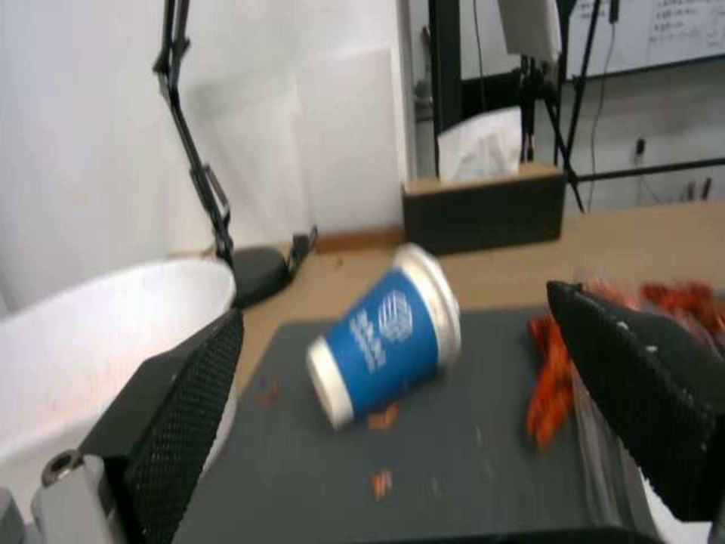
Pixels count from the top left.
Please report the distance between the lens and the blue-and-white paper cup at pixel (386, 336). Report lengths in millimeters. ~289 millimeters
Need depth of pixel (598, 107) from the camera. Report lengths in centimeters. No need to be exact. ~230 centimeters
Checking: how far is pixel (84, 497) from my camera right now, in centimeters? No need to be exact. ~6 centimeters
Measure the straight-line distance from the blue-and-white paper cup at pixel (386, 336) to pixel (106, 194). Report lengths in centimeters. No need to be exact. ~69 centimeters
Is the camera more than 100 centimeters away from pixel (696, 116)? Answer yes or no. yes
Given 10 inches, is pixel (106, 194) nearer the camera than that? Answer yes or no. no
